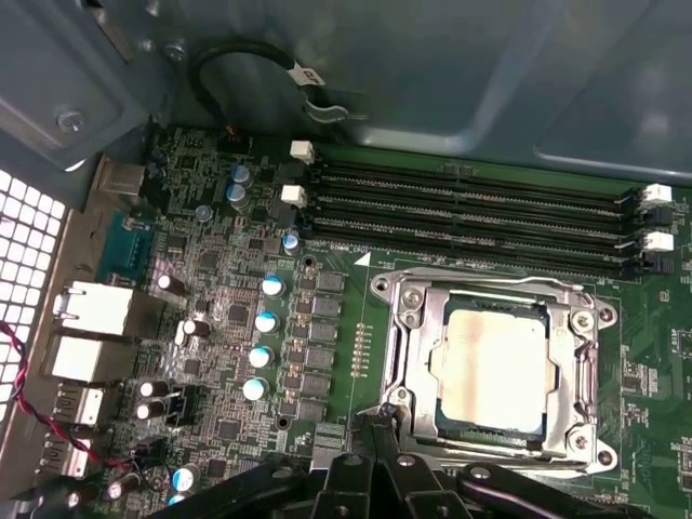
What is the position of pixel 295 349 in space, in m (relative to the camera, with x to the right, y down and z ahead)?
(-0.020, 0.035, 0.177)

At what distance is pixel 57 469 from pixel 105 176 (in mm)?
111

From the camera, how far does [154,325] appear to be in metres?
0.18

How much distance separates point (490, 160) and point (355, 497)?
0.16 m

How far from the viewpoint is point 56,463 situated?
0.15m

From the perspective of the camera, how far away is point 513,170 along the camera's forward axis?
193 millimetres

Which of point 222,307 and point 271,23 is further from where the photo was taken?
point 222,307

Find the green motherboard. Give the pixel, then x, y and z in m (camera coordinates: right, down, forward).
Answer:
(215, 271), at (-0.056, 0.003, 0.186)

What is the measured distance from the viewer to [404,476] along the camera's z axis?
0.326ft

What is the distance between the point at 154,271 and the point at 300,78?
0.10m

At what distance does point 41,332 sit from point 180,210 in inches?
2.89

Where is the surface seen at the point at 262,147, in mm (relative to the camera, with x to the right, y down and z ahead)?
(-38, -55, 199)

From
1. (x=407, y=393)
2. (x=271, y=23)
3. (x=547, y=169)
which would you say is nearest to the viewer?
(x=271, y=23)

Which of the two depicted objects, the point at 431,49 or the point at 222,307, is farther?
the point at 222,307

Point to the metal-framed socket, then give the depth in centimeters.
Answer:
[406,357], 17.2 centimeters

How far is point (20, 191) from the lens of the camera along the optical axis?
132mm

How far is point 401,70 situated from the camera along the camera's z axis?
152 mm

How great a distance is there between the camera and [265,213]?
0.628 ft

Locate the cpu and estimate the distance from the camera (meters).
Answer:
[491, 368], 0.167 meters

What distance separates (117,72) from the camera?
0.13m
